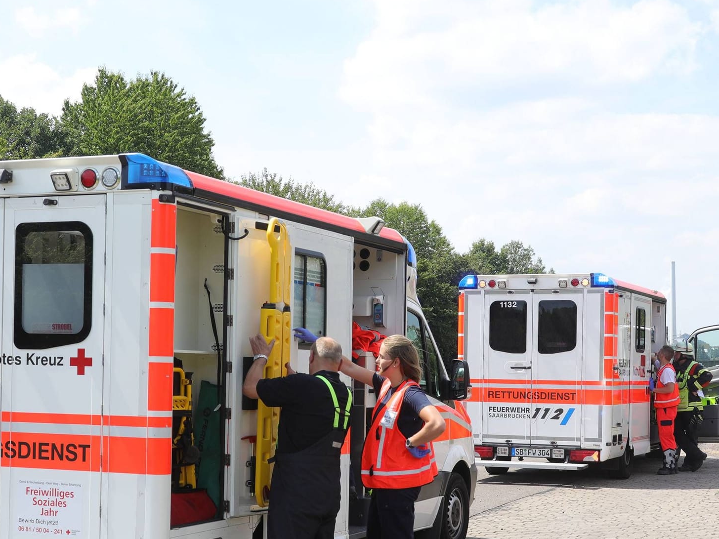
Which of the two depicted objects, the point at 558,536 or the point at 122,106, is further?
the point at 122,106

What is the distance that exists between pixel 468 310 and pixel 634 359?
2655 millimetres

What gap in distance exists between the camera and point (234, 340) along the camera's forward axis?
5.59 meters

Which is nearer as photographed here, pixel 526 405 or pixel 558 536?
pixel 558 536

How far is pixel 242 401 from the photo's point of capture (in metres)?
5.69

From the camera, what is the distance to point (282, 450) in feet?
18.6

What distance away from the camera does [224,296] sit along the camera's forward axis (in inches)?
221

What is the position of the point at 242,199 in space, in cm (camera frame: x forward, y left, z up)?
(572, 68, 41)

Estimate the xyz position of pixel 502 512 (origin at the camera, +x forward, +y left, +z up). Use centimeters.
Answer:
(1131, -164, -277)

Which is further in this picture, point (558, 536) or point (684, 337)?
point (684, 337)

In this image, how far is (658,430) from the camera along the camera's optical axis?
15.8m

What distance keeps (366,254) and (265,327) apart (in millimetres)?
2251

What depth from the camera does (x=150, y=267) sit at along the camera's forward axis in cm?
503

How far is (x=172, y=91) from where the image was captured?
47.8 metres

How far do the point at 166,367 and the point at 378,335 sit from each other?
2799 millimetres

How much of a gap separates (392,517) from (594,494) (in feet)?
25.1

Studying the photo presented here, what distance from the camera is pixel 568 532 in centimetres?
989

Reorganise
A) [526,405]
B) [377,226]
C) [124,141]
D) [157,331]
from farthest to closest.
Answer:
[124,141] > [526,405] > [377,226] > [157,331]

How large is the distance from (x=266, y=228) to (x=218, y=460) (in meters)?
1.40

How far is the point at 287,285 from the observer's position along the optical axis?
5994 mm

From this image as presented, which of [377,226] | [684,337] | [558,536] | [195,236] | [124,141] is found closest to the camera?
[195,236]

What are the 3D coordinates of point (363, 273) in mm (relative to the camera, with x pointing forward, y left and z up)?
(7969, -35, -36)

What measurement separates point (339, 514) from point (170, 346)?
230 centimetres
